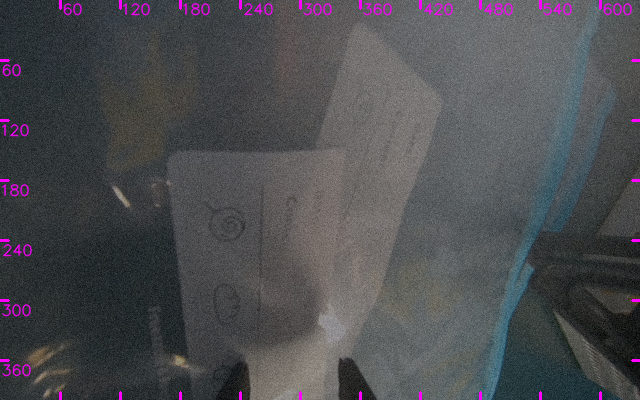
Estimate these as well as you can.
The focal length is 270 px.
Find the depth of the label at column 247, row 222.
approx. 7.4 centimetres
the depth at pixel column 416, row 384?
approx. 14.9 centimetres
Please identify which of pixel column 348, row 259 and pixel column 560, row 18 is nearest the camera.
pixel column 348, row 259
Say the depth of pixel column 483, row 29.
approx. 10.3 centimetres
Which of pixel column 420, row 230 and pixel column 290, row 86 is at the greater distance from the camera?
pixel column 420, row 230
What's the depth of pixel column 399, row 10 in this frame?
approx. 8.2 centimetres
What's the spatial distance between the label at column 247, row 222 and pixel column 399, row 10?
approx. 7.2 centimetres
